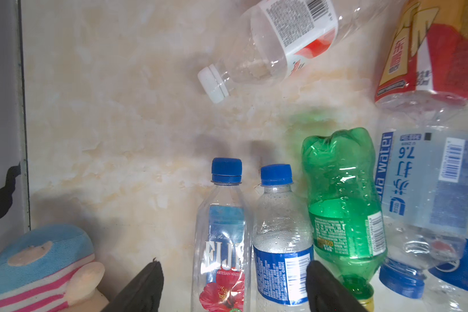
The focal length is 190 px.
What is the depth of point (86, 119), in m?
0.224
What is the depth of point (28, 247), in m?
0.171
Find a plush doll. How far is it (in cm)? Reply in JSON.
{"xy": [45, 273], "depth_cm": 17.0}
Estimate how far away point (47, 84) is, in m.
0.225
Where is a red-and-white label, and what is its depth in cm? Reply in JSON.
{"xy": [304, 20], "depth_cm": 15.0}
